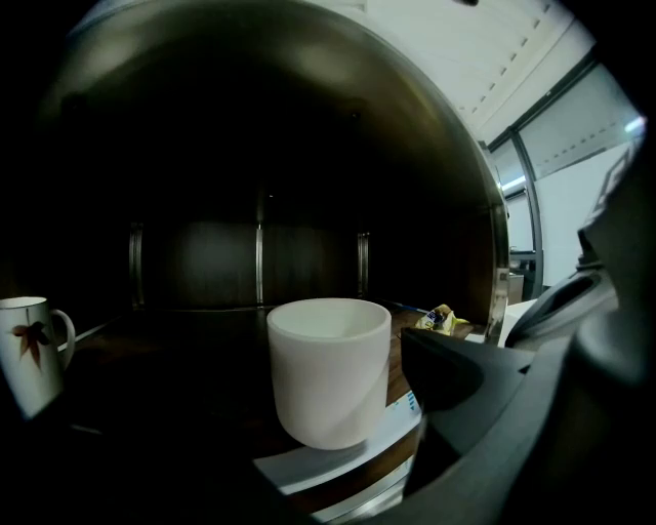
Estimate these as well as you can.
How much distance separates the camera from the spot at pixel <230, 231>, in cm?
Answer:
37.5
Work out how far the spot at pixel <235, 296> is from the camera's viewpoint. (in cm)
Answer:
37.6
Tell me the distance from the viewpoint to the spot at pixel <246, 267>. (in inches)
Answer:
15.5
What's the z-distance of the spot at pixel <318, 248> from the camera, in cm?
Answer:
49.8
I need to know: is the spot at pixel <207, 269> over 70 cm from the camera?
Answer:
no
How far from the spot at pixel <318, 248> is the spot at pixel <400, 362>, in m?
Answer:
0.394
